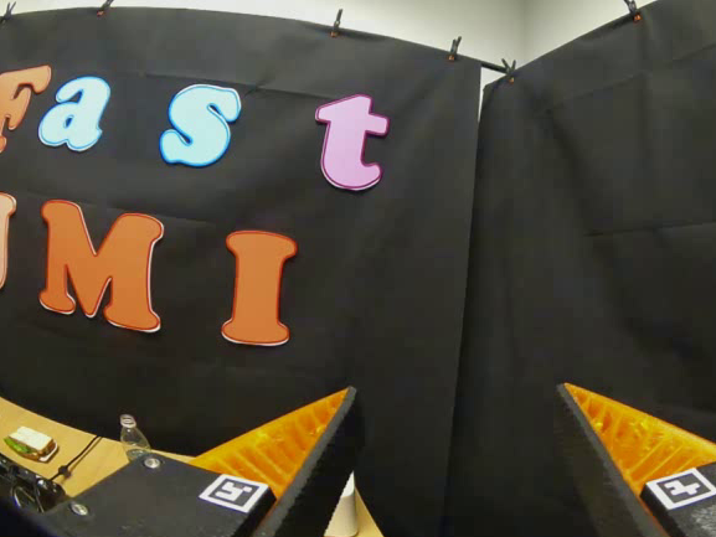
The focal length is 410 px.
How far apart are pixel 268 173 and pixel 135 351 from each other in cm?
59.1

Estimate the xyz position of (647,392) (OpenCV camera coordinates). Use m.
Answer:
(0.435, 0.247, 0.482)

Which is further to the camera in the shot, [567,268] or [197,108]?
[197,108]

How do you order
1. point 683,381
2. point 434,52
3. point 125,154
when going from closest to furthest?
point 683,381 → point 125,154 → point 434,52

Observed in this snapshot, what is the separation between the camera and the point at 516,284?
0.860 metres

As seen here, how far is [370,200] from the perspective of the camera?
979mm

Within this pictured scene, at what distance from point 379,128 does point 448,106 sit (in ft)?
0.776

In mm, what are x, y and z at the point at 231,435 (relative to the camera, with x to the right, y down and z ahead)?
(-338, 473, 883)

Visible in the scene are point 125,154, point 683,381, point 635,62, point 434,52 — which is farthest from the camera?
point 434,52

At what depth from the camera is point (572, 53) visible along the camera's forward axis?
72.1cm

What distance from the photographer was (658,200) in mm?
501

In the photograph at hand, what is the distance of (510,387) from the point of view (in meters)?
0.823

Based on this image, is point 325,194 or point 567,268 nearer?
point 567,268

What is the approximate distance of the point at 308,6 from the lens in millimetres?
1890

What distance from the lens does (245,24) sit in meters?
0.910

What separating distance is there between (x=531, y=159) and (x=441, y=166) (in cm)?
24.4

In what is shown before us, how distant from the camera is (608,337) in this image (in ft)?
1.902

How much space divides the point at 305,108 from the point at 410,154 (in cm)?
30.5

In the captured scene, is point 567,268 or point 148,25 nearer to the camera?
point 567,268

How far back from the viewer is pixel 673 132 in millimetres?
466

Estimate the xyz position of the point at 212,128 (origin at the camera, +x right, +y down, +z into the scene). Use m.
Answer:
(-0.374, -0.365, 0.876)

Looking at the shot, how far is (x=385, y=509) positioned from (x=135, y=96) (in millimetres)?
1387

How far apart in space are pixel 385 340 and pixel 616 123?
75.6 cm
